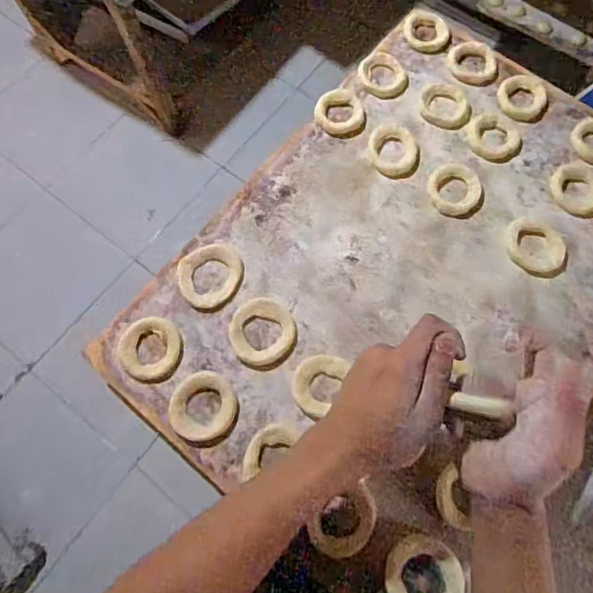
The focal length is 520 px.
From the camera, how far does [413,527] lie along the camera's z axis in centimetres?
49.5

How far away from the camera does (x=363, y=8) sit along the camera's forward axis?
1.83m

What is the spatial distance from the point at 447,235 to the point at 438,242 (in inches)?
0.59

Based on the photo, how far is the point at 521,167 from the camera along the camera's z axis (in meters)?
0.58

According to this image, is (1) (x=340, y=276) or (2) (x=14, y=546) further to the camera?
(2) (x=14, y=546)

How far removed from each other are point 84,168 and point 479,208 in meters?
1.55

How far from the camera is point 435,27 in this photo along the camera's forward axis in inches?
24.96

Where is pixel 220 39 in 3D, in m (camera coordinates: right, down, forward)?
(-0.260, -0.884, 1.659)

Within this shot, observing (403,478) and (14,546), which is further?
(14,546)

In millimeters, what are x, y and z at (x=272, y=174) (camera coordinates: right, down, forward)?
(-27, -146, 593)

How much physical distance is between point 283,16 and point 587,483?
5.786 ft

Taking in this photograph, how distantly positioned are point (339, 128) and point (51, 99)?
1.54 meters

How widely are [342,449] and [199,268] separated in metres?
0.25

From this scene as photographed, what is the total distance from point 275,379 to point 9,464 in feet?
4.20

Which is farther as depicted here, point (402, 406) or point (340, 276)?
point (340, 276)

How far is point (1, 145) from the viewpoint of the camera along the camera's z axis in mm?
1743

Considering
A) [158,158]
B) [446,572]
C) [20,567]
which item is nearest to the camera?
[446,572]

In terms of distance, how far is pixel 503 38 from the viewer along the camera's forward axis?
5.741 feet

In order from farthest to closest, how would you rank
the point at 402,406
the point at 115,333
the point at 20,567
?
1. the point at 20,567
2. the point at 115,333
3. the point at 402,406

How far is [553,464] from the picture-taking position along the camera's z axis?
368mm

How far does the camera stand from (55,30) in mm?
1710

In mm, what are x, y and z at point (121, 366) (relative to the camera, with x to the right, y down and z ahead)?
(-170, 63, 536)

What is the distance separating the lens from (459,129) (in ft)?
1.95
